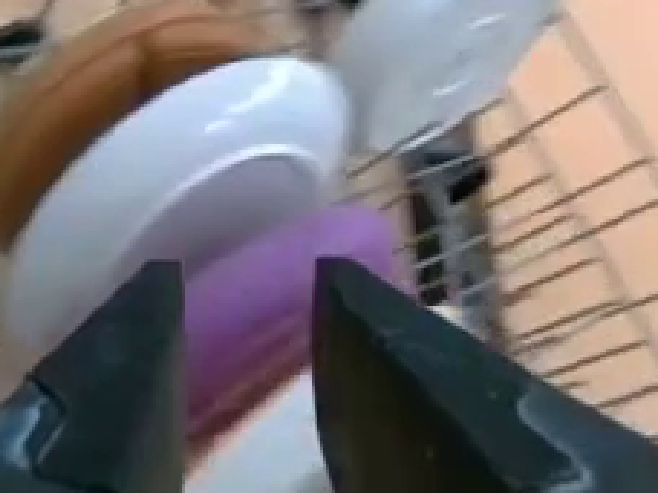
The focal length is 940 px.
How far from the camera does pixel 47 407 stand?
6.8 cm

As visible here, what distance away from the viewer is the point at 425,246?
2.597 ft

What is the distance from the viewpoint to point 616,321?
0.90 metres

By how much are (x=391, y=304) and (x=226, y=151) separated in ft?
1.09

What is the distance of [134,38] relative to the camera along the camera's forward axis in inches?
16.36

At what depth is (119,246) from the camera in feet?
1.33

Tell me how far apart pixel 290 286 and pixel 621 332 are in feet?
1.85

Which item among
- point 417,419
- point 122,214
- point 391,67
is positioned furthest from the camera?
point 391,67

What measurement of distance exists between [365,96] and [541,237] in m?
0.33

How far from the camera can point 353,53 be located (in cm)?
58.3

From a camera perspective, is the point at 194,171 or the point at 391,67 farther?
the point at 391,67

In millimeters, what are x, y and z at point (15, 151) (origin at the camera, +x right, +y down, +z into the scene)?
(-145, -44, 415)

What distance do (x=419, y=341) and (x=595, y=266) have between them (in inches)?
33.81

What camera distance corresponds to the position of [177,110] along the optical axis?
0.39 meters

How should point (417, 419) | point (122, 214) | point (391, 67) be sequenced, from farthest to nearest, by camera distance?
1. point (391, 67)
2. point (122, 214)
3. point (417, 419)

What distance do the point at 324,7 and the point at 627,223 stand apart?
37.0 centimetres

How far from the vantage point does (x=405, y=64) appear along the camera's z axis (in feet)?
1.97

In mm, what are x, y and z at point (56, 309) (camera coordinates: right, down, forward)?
(-123, 29, 412)

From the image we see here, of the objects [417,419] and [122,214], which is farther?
[122,214]

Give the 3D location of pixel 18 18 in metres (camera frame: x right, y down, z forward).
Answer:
(-0.222, -0.163, 0.633)

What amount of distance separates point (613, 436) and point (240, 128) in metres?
0.36

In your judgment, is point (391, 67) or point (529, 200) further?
point (529, 200)

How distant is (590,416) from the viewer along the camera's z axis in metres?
0.07
